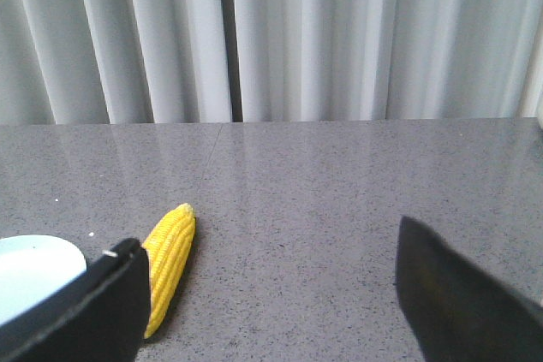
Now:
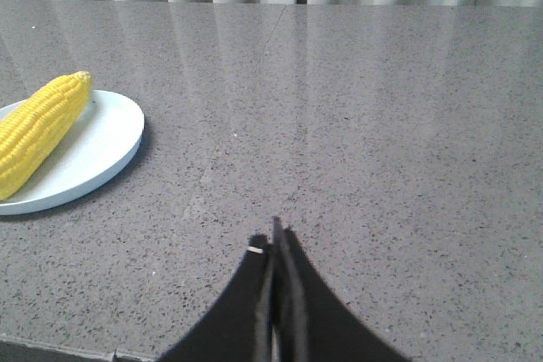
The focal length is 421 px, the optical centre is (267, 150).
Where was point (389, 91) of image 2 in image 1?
[318, 212]
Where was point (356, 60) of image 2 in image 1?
[288, 180]
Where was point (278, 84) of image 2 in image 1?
[218, 211]
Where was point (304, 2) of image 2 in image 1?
[240, 120]
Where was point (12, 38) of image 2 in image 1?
out of view
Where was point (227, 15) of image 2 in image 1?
[168, 137]
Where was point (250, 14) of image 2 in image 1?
[190, 135]
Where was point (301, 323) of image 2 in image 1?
on the gripper
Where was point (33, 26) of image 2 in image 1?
out of view
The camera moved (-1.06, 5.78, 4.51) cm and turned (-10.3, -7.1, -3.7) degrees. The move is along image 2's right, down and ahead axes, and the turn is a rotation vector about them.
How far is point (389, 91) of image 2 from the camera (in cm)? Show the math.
In image 1: (318, 212)
Lens distortion: small
Without the rotation = (318, 212) rotated by (10.3, 7.1, 3.7) degrees = (370, 141)
Shift in y = 141 − 91 = 50 px
Pixels from centre = 141 − 150 = -9 px
Depth = (focal length × move down − pixels from centre × move ahead) / shift = (421 × 5.78 − (-9) × 4.51) / 50 = (2433.38 − (-40.59)) / 50 = 2473.97 / 50 = 49.5 cm
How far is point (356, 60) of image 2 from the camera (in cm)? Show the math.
In image 1: (288, 180)
Lens distortion: small
Without the rotation = (288, 180) rotated by (10.3, 7.1, 3.7) degrees = (342, 107)
Shift in y = 107 − 60 = 47 px
Pixels from centre = 107 − 150 = -43 px
Depth = (focal length × move down − pixels from centre × move ahead) / shift = (421 × 5.78 − (-43) × 4.51) / 47 = (2433.38 − (-193.93)) / 47 = 2627.31 / 47 = 55.9 cm
